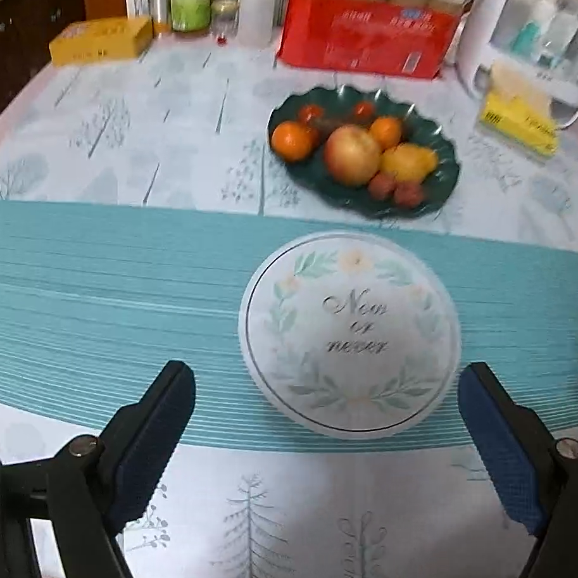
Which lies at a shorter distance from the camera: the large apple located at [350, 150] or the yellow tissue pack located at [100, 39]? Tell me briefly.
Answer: That's the large apple.
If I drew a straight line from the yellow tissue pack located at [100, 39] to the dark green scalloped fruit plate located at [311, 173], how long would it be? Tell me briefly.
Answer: Around 468 millimeters.
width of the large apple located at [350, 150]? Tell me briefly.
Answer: Probably around 63 millimeters.
